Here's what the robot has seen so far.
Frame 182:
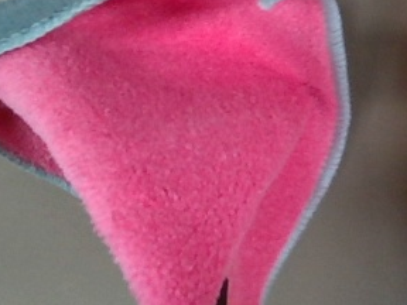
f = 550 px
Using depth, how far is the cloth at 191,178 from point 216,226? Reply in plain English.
Somewhere around 0.015m.
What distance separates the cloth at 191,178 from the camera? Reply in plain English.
I'd estimate 0.149m.
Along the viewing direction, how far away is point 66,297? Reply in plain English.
Point 66,297 sits about 0.280m away.
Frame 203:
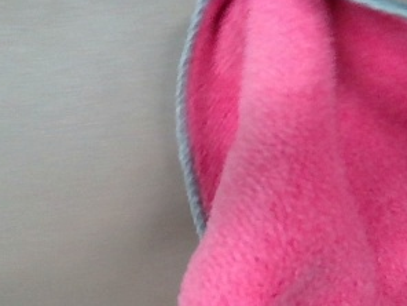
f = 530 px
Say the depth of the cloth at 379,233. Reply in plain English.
About 0.183m from the camera.
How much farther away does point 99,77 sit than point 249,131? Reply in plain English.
About 0.035m further away.
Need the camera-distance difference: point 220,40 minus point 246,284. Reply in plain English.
by 0.046m
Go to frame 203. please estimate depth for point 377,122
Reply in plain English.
The camera is 0.182m from point 377,122.
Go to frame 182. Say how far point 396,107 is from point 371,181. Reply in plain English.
roughly 0.036m
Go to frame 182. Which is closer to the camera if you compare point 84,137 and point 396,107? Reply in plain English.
Point 84,137, it seems.
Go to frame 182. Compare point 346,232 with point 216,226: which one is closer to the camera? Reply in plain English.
point 216,226
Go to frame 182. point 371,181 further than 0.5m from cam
no
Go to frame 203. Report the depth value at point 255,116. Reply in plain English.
Roughly 0.160m from the viewpoint.
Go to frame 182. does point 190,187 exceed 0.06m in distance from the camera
yes
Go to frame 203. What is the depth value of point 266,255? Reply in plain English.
That's 0.140m.
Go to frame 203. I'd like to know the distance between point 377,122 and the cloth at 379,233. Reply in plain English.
0.039m or so.
